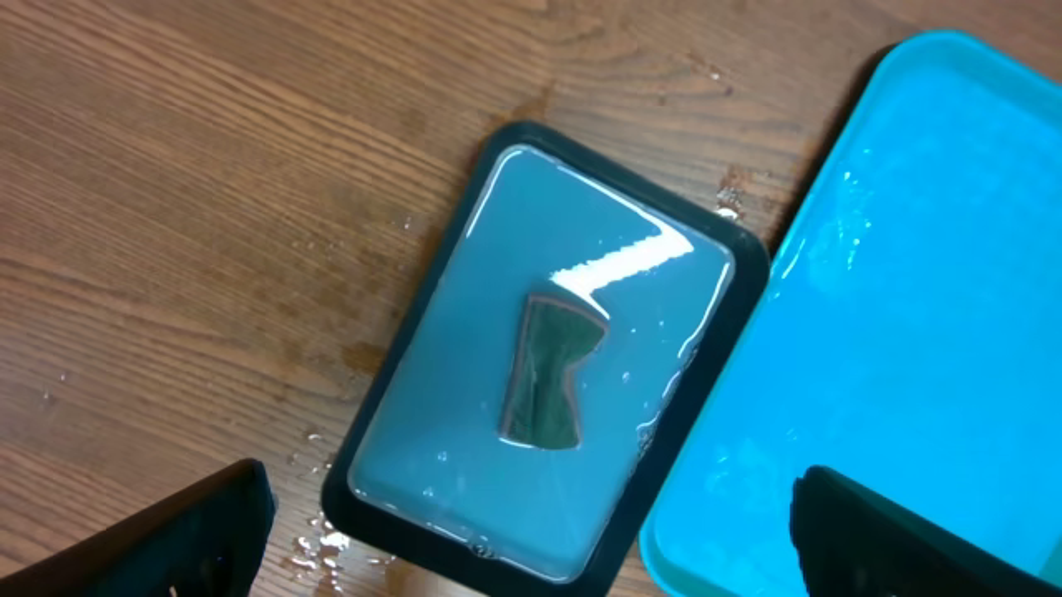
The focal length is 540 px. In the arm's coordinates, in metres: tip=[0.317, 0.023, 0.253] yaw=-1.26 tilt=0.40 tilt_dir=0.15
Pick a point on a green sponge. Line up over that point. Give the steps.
Green sponge: pixel (561, 329)
Where the gripper would land: (506, 326)
Error right in the picture ~ 0.035 m
Error up in the picture ~ -0.001 m
Picture right, in the arm's axes = (cos(yaw), sin(yaw)) = (cos(-1.26), sin(-1.26)) = (0.306, -0.952)
Picture up, in the arm's axes = (-sin(yaw), cos(yaw)) = (0.952, 0.306)
Move = error right * picture right + error up * picture up = 0.035 * (0.306, -0.952) + (-0.001) * (0.952, 0.306) = (0.010, -0.034) m
Target = tip + move = (0.317, 0.023) + (0.010, -0.034) = (0.327, -0.011) m
Length of the move = sqrt(0.010**2 + (-0.034)**2) = 0.035 m
Lined up to begin with (within 0.02 m)? 0.035 >= 0.02, so no
